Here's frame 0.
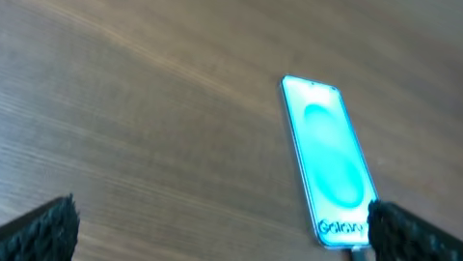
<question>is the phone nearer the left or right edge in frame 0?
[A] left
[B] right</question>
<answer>[B] right</answer>
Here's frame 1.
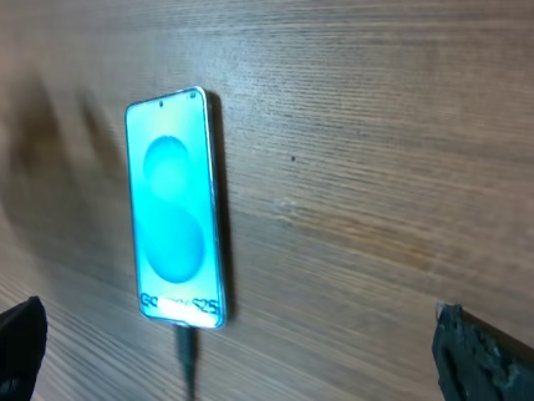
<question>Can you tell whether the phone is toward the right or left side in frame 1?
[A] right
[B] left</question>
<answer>[B] left</answer>
